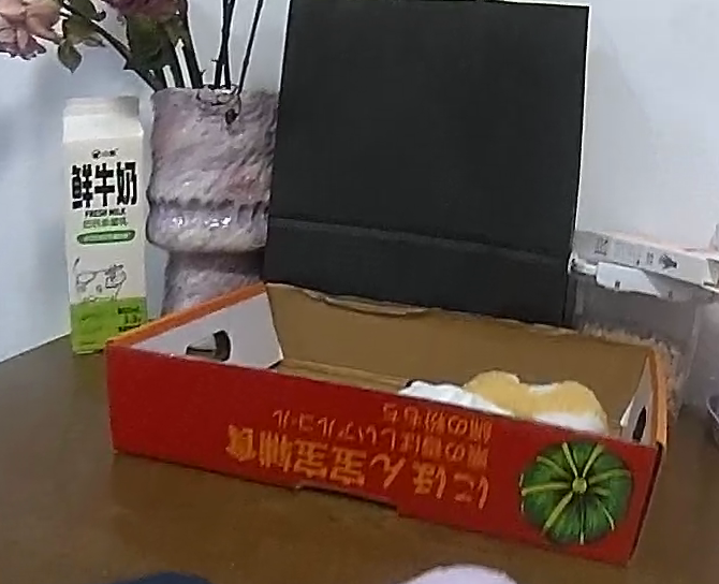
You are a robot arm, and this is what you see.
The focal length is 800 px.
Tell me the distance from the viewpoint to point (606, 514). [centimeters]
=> Its depth is about 37.9 centimeters.
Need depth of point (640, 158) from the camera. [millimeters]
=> Estimated at 677 millimeters.
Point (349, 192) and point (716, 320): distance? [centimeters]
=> Around 31.9 centimeters.
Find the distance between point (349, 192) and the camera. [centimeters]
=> Roughly 65.0 centimeters.
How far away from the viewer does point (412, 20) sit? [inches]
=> 24.2 inches.
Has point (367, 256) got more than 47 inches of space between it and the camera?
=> No
